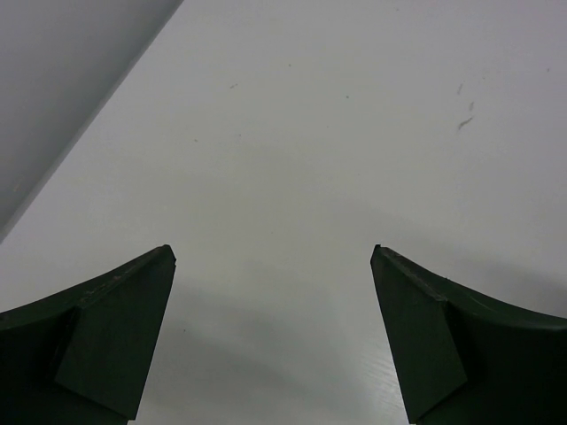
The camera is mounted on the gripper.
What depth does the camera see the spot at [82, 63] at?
Approx. 0.458 m
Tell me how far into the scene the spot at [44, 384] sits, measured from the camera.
Approx. 0.072 m
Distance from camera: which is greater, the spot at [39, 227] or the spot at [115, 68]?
The spot at [115, 68]
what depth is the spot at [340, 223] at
Approx. 0.284 m
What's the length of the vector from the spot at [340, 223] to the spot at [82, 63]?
Approx. 0.416 m
